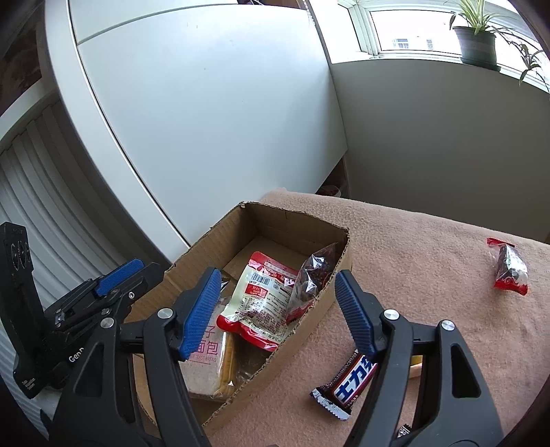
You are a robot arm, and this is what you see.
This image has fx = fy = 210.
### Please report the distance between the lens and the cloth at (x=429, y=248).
0.202 m

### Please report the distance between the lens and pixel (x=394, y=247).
0.223 m

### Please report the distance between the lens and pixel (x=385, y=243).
0.232 m

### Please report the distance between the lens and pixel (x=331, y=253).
0.196 m

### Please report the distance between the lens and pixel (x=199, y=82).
0.256 m

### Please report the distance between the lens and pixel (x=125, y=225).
0.317 m

